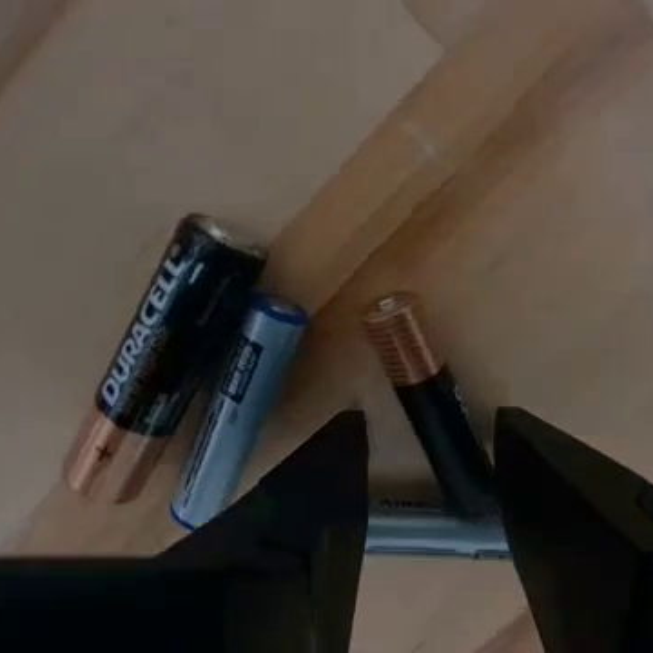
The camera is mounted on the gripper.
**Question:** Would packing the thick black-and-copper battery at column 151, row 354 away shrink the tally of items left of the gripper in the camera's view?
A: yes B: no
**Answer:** A: yes

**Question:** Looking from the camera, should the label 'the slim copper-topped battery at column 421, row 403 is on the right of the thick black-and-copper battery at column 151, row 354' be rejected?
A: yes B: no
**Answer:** B: no

